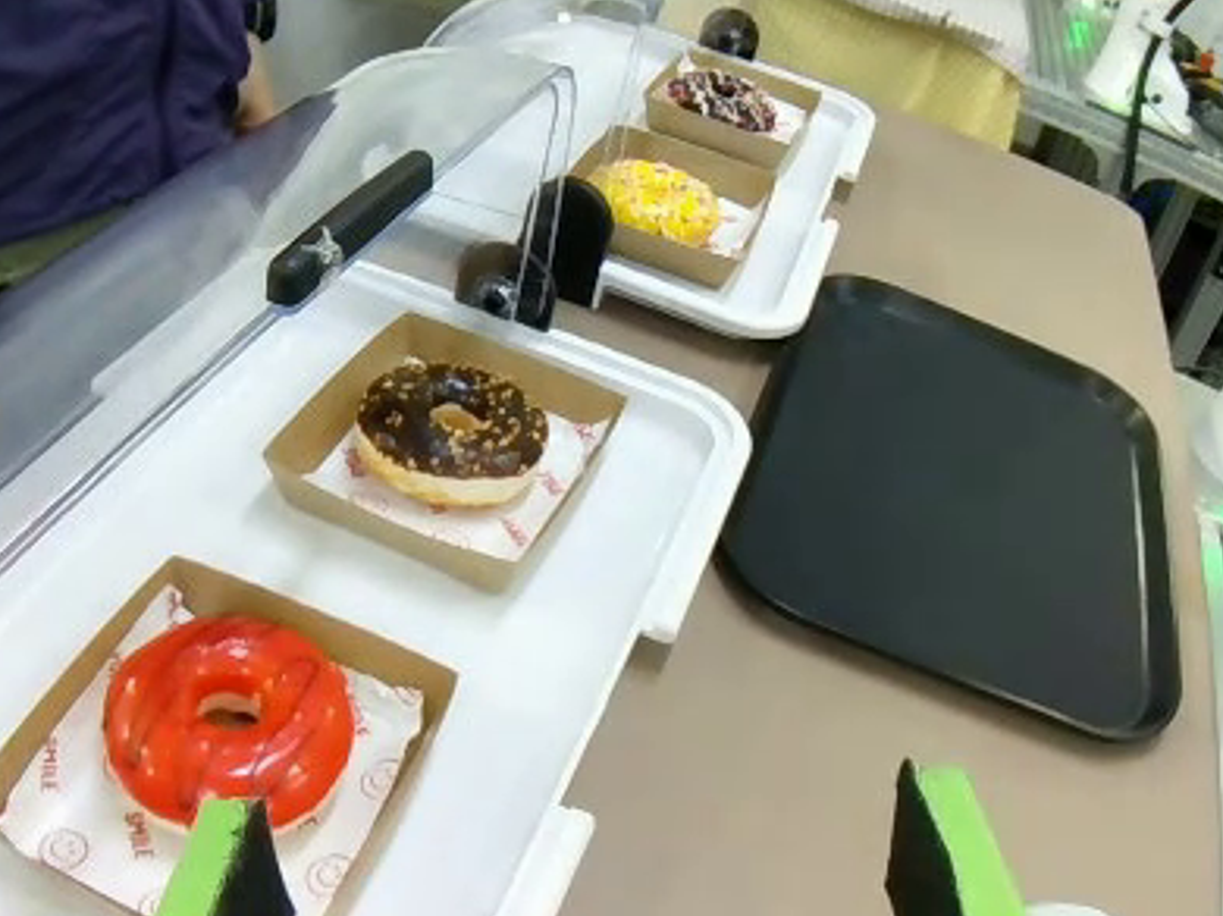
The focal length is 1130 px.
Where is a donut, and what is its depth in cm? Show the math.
Pixel: (230, 707)
Edge pixels: (104, 719), (355, 727)
Size in pixels = sqrt((355 - 104)^2 + (727 - 719)^2) = 251 px
Real size ≈ 9.3 cm
Depth = focal length * real size / size in pixels = 1130 * 9.3 / 251 = 41.9 cm
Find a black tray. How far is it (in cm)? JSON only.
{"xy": [948, 509], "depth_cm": 60.8}
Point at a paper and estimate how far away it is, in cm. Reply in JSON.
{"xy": [70, 817], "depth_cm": 38.4}
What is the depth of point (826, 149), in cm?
91.4
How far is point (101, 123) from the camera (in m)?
0.62
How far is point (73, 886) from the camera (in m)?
0.37
